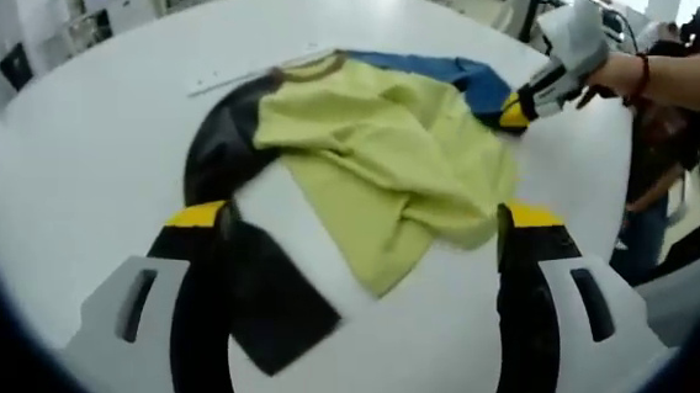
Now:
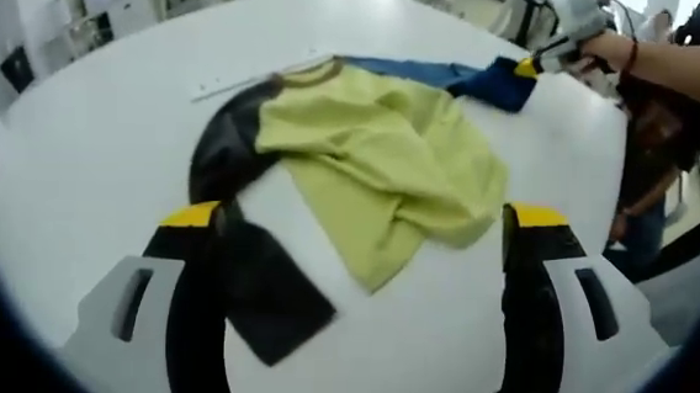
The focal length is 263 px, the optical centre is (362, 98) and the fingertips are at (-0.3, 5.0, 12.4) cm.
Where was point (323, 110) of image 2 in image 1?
[325, 104]
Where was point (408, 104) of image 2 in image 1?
[413, 98]
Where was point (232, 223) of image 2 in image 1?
[234, 224]
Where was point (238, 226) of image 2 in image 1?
[237, 226]
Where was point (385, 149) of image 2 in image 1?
[389, 144]
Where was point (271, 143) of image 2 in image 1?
[271, 139]
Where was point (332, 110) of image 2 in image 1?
[334, 104]
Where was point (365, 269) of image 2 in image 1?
[371, 272]
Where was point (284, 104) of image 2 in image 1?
[283, 98]
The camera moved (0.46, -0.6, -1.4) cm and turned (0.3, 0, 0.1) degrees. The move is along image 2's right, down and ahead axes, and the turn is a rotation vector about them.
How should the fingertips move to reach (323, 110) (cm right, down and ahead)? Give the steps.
Match in image 1: (325, 104)
Lens distortion: small
Corrected for the turn = (325, 104) rotated by (-0.3, 0, -0.1) degrees = (325, 105)
Shift in y = 105 - 110 = -5 px, too small to triangulate
Estimated depth ≈ 34.6 cm
Right of the camera = (x - centre x) * depth / focal length = (323 - 362) * 34.6 / 263 = -5.1 cm
Down from the camera = (y - centre y) * depth / focal length = (110 - 98) * 34.6 / 263 = 1.6 cm
Offset = (right, down, depth) - fingertips = (-5.1, 1.6, 34.6) - (-0.3, 5.0, 12.4) = (-4.8, -3.4, 22.2) cm
Between the fingers? no
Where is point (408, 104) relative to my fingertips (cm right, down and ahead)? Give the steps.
Match in image 1: (413, 98)
Lens distortion: small
Corrected for the turn = (413, 98) rotated by (-0.3, 0, -0.1) degrees = (413, 99)
Shift in x = 413 - 408 = 5 px, too small to triangulate
Estimated depth ≈ 34.9 cm
Right of the camera = (x - centre x) * depth / focal length = (408 - 362) * 34.9 / 263 = 6.1 cm
Down from the camera = (y - centre y) * depth / focal length = (104 - 98) * 34.9 / 263 = 0.8 cm
Offset = (right, down, depth) - fingertips = (6.1, 0.8, 34.9) - (-0.3, 5.0, 12.4) = (6.4, -4.2, 22.5) cm
Between the fingers? no
